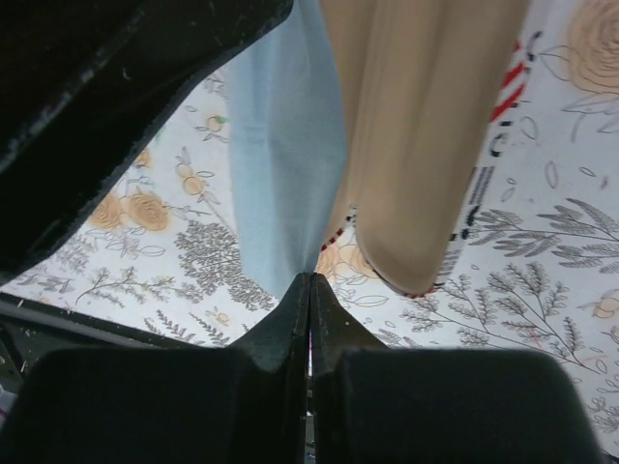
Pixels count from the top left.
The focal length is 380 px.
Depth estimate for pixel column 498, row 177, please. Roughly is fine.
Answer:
175 mm
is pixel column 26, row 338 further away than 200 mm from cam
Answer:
yes
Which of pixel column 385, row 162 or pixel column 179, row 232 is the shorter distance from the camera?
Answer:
pixel column 385, row 162
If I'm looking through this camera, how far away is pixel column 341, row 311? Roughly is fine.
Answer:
104 mm
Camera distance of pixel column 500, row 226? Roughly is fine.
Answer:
187 mm
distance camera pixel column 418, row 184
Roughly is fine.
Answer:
181 mm
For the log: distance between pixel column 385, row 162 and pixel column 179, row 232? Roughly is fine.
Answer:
139 mm
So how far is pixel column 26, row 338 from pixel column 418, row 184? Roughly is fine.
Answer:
395 mm
